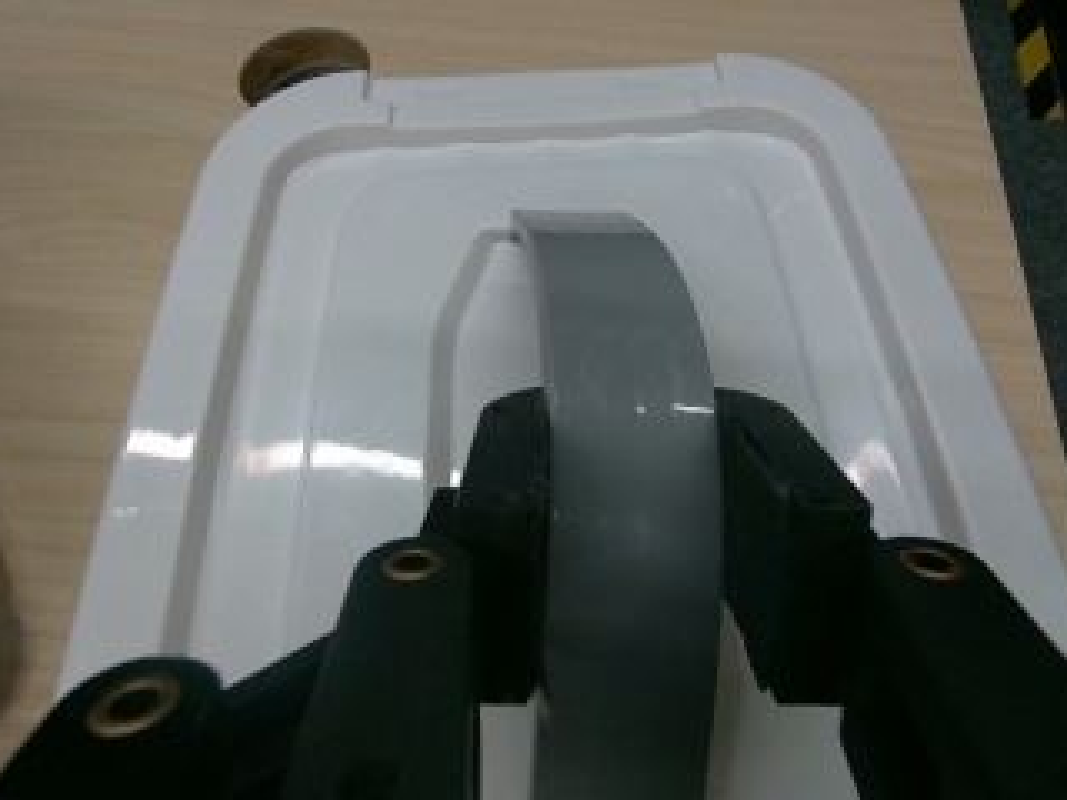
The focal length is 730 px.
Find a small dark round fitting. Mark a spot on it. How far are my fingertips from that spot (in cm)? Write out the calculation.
Where the fingertips would meet: at (623, 441), depth ~ 11.2 cm
Small dark round fitting: at (298, 61), depth ~ 28.8 cm
Ahead = object depth - fingertip depth = 28.8 - 11.2 = 17.6 cm
Right of the fingertips ~ -11.6 cm
Down from the fingertips ~ -14.2 cm
Straight-line distance = sqrt(ahead**2 + right**2 + down**2) = sqrt(17.6**2 + (-11.6)**2 + (-14.2)**2) = 25.4 cm
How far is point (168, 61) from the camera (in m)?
0.279
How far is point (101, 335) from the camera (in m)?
0.224
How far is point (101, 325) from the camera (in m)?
0.225
